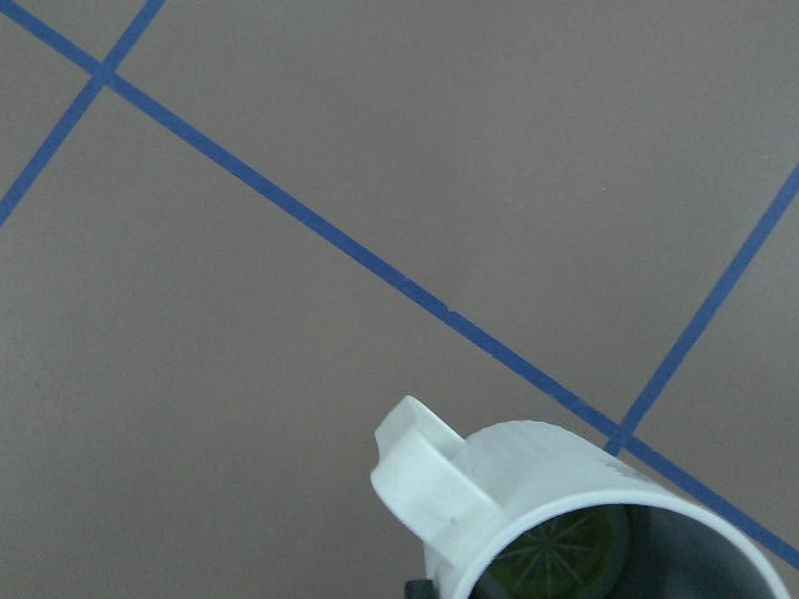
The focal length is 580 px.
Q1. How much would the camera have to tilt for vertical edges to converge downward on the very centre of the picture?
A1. 2°.

